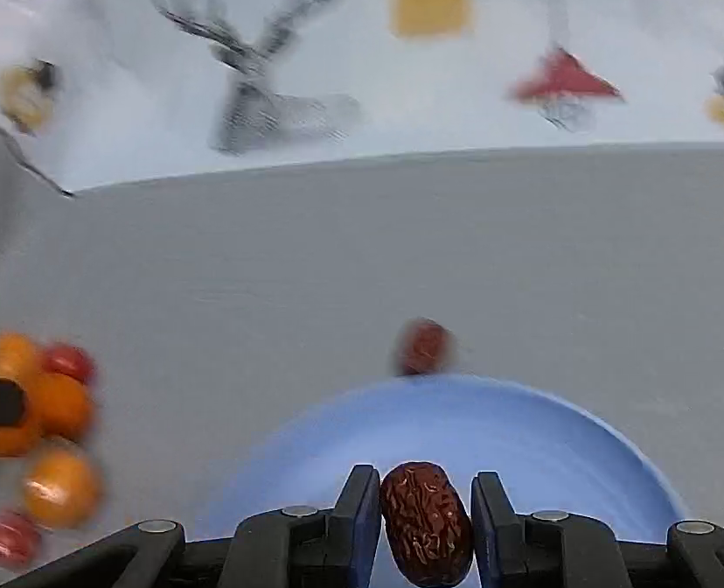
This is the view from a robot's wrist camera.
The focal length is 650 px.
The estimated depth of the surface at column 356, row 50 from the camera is 0.50 m.
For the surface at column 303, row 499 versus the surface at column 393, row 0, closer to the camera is the surface at column 303, row 499.
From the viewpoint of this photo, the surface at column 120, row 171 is 0.52 m away.
